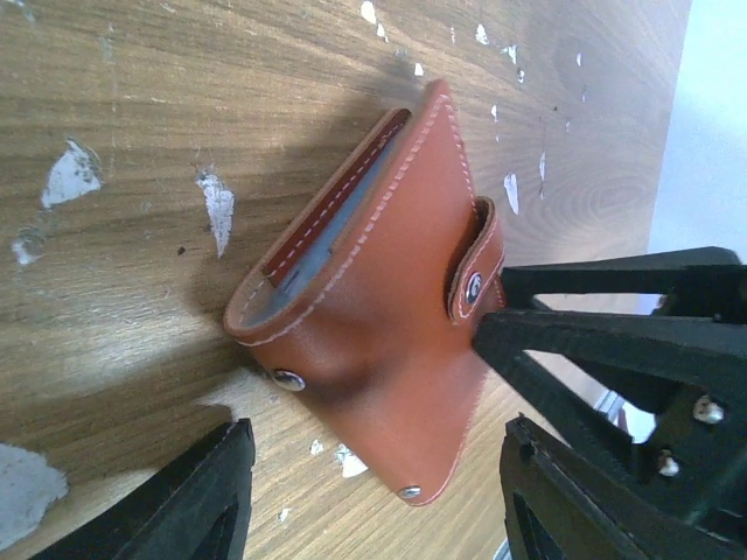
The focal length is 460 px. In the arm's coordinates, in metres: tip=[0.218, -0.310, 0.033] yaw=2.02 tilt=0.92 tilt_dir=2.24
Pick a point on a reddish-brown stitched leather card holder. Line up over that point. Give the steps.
Reddish-brown stitched leather card holder: at (358, 312)
Spot straight below the gripper: (332, 429)
Error right in the picture: about 0.004 m
Error up in the picture: about 0.027 m
Picture right, in the arm's axes = (cos(yaw), sin(yaw)) = (cos(2.02), sin(2.02)) = (-0.434, 0.901)
Picture up, in the arm's axes = (-sin(yaw), cos(yaw)) = (-0.901, -0.434)
Move = error right * picture right + error up * picture up = 0.004 * (-0.434, 0.901) + 0.027 * (-0.901, -0.434) = (-0.026, -0.008) m
New position = tip + move = (0.218, -0.310) + (-0.026, -0.008) = (0.192, -0.318) m
Length of the move = sqrt((-0.026)^2 + (-0.008)^2) = 0.027 m
Lined up to begin with (within 0.02 m)? 0.027 >= 0.02, so no
